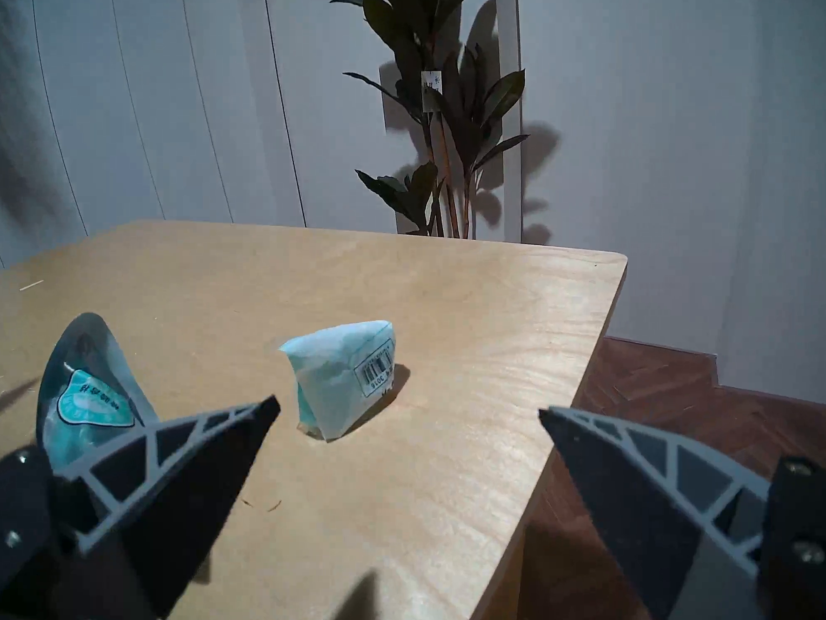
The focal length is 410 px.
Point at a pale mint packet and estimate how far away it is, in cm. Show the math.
Location: (347, 379)
Edge pixels: (333, 327), (358, 421)
Apparent size = √((358 − 333)² + (421 − 327)²) = 97 px
Real size ≈ 5.5 cm
Depth = focal length × real size ÷ apparent size = 410 × 5.5 ÷ 97 = 23.2 cm
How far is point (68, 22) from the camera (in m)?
1.446
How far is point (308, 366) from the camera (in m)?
0.205
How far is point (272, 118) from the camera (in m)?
2.063
